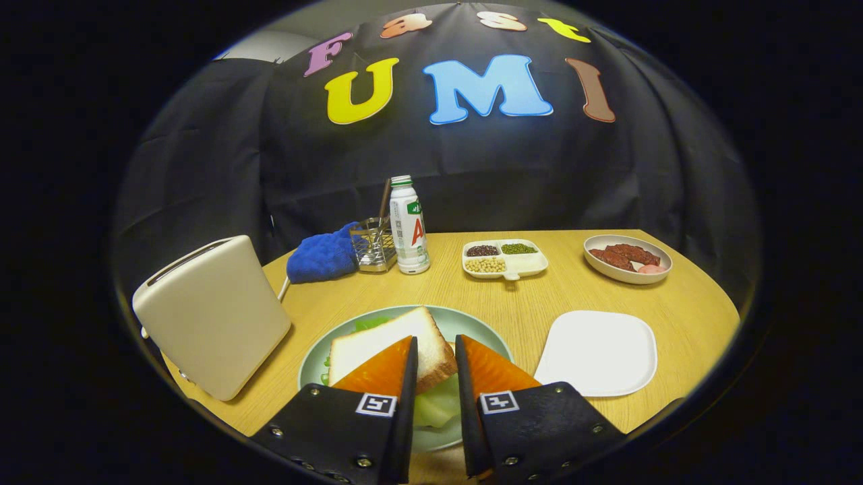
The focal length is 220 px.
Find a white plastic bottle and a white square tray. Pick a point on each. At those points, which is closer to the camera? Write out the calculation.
White plastic bottle: pixel (409, 226), depth ≈ 38.8 cm
White square tray: pixel (597, 354), depth ≈ 16.0 cm
Compare the depths: 16.0 < 38.8
Answer: white square tray
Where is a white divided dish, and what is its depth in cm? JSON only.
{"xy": [505, 260], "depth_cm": 40.1}
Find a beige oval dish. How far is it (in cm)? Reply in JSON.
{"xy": [627, 259], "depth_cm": 31.0}
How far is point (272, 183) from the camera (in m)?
0.77
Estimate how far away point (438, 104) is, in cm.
50.2
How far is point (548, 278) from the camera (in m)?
0.34
